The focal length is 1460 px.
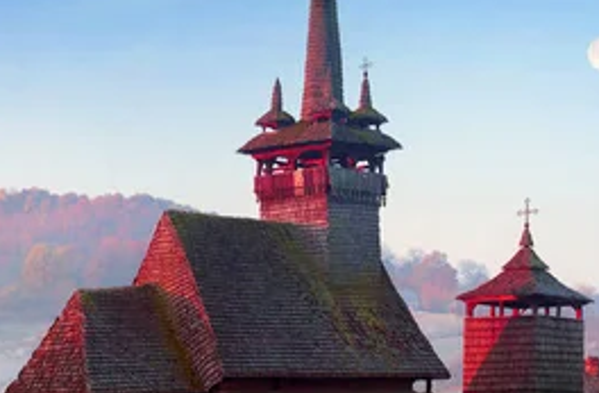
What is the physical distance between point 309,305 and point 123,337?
22.5 ft

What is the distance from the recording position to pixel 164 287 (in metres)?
48.9

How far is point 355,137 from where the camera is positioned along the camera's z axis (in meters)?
55.7

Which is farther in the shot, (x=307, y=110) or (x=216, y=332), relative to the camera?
(x=307, y=110)

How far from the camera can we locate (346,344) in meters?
48.6

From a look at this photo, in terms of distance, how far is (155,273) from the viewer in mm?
49582

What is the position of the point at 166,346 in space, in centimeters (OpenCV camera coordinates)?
(-422, 478, 4662)

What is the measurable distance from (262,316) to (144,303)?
3943 millimetres

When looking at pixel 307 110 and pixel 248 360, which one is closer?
pixel 248 360

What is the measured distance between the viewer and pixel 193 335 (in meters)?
46.5

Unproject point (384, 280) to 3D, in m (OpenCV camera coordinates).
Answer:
(3.14, 3.10, 53.57)

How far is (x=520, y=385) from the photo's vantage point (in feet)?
184

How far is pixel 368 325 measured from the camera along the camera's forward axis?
165ft

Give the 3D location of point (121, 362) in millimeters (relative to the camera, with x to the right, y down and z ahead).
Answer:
(-5422, 5052, 44631)

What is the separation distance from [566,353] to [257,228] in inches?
548

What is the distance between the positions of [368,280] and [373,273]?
57 centimetres

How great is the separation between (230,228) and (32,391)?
9.97 meters

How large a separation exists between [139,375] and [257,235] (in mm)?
8755

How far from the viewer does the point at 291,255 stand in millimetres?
51585

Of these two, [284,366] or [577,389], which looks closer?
[284,366]

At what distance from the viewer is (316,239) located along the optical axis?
5324 centimetres
